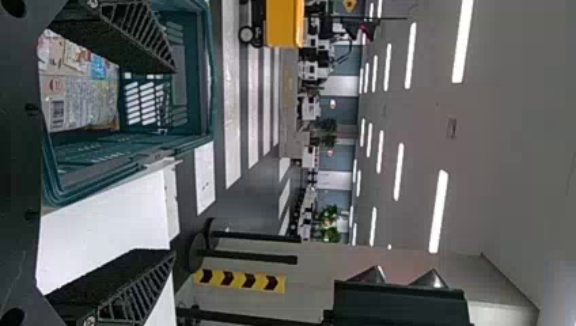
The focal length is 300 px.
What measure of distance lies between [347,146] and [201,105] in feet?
38.242

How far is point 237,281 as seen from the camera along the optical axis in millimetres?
2442

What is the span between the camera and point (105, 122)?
0.401 m

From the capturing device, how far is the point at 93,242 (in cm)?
43.5

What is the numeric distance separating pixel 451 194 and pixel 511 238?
49.47 inches

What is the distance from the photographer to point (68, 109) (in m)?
0.331

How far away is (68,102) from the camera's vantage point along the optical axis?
0.329 meters

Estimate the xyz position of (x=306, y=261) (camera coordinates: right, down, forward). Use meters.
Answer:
(0.171, 0.939, 2.766)

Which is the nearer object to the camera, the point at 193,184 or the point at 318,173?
the point at 193,184

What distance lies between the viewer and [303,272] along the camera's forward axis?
258.0 cm

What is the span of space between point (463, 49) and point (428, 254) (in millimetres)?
2486

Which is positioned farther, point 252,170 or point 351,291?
point 252,170

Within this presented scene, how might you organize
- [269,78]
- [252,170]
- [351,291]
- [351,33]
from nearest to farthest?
[351,291], [252,170], [269,78], [351,33]

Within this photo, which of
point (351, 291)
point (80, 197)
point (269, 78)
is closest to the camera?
point (80, 197)

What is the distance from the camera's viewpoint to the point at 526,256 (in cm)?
231.1

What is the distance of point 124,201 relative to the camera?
49.9cm

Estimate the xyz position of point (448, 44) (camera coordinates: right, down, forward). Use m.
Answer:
(2.235, -1.637, 4.064)

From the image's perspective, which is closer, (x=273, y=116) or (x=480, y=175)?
(x=480, y=175)

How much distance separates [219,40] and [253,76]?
4.322 feet

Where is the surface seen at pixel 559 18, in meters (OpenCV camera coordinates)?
(1.962, -1.041, 2.125)

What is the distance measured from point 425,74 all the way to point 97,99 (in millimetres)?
5456

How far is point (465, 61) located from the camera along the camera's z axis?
11.590 feet

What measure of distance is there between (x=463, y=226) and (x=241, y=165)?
8.939ft
